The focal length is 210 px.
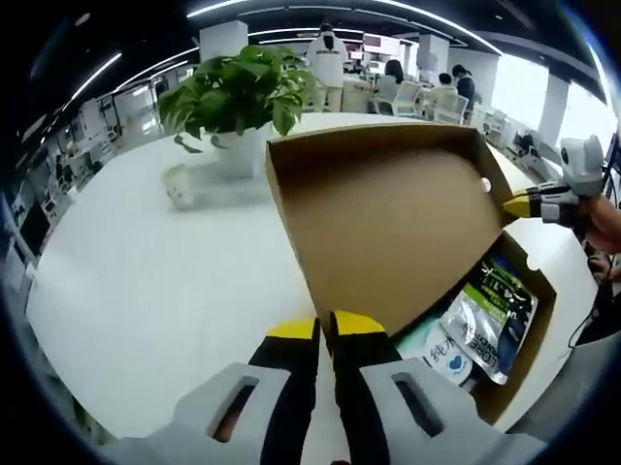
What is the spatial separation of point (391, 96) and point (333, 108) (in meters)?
0.856

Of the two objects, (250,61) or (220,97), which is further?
(220,97)

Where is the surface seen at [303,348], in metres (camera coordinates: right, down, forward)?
(-0.007, 0.052, 0.077)

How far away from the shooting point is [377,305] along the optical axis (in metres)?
0.142

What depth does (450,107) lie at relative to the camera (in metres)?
2.236

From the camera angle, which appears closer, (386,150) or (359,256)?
(359,256)

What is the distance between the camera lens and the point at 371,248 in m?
0.157

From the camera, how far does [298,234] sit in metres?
0.152

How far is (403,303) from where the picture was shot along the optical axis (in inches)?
5.70

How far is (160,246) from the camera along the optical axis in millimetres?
312

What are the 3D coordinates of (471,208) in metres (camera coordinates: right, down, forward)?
(0.185, -0.021, 0.202)

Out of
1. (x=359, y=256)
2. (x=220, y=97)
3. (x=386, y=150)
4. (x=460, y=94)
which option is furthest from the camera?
(x=460, y=94)

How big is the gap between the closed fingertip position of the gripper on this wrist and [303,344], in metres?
0.045

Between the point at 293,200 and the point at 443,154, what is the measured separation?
0.206m

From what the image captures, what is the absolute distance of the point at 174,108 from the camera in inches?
9.52

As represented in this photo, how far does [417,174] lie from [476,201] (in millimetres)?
103

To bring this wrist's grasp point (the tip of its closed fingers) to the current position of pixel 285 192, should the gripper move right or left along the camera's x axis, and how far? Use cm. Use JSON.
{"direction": "left", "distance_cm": 2.4}

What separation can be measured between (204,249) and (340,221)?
0.265 meters

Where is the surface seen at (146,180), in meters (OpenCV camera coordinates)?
(-0.589, -0.153, 0.501)

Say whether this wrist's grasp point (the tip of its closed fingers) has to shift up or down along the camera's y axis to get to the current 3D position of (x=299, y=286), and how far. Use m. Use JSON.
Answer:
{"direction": "down", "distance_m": 0.032}

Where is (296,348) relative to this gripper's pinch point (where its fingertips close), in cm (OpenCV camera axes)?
(-0.7, 0.2, -4.8)

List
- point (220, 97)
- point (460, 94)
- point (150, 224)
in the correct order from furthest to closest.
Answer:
point (460, 94) > point (150, 224) > point (220, 97)

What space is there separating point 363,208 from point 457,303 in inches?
6.09

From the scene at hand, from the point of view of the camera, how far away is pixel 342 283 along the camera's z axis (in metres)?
0.145

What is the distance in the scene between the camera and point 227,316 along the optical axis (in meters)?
0.233

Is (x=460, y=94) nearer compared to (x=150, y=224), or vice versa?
(x=150, y=224)

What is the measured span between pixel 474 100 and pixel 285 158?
395.8 cm
